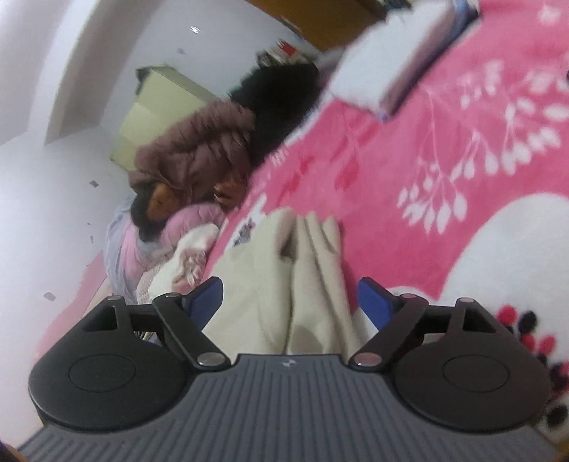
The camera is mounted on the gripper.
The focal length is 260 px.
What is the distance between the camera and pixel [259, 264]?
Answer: 23.9 cm
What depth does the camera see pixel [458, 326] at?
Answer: 6.3 cm
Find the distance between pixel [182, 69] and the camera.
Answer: 227.4 cm
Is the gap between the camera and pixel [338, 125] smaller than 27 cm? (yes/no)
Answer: No
